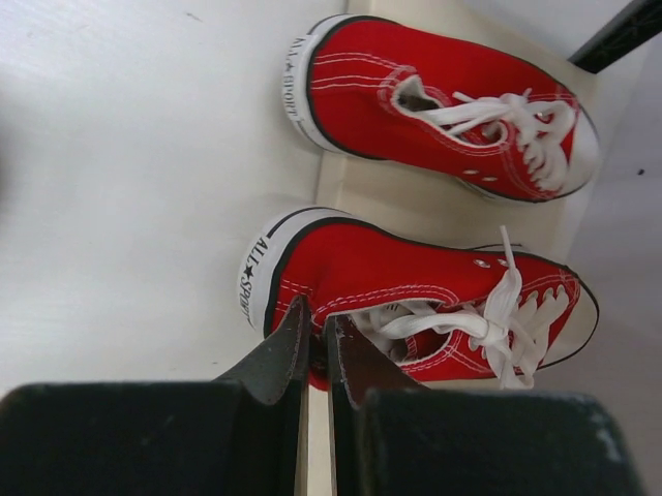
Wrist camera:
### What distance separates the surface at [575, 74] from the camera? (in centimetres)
31.0 centimetres

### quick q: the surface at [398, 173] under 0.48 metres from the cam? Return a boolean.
true

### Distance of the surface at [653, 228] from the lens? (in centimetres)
37.7 centimetres

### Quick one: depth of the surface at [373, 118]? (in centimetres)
15.9 centimetres

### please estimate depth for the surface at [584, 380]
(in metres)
0.407 metres

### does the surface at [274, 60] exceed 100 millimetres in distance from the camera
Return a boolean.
true

